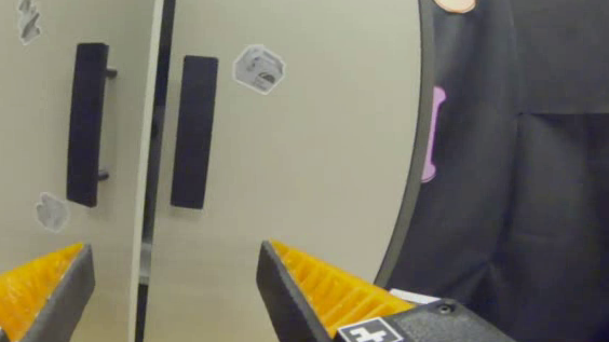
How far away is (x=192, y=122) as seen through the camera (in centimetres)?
25.5

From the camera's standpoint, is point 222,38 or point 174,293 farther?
point 174,293

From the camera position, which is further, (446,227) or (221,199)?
(446,227)

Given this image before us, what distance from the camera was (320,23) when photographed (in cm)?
27.6

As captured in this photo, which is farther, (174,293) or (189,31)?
(174,293)

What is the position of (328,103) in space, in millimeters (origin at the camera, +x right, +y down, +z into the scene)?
(22, -64, 294)

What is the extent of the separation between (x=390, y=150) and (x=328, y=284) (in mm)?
213

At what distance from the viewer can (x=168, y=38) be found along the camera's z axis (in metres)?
0.25

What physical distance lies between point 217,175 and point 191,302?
161 mm

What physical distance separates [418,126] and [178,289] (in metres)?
0.29

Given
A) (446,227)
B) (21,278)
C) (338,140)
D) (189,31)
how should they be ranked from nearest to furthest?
1. (21,278)
2. (189,31)
3. (338,140)
4. (446,227)

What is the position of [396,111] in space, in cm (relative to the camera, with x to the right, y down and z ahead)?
(8.8, -5.6, 30.9)

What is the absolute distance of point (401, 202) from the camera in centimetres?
33.1

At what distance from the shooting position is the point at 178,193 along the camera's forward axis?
0.27 m

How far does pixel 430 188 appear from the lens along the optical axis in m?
0.92

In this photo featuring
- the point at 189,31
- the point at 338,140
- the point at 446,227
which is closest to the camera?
the point at 189,31

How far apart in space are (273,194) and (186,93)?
0.12m

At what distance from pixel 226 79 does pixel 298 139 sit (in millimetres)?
84

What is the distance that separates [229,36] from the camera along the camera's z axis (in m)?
0.26

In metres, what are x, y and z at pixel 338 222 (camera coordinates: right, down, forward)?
(0.034, 0.055, 0.325)

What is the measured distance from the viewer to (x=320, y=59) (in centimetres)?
28.3

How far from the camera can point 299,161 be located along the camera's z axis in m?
0.30

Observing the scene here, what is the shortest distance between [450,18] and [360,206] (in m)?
0.77
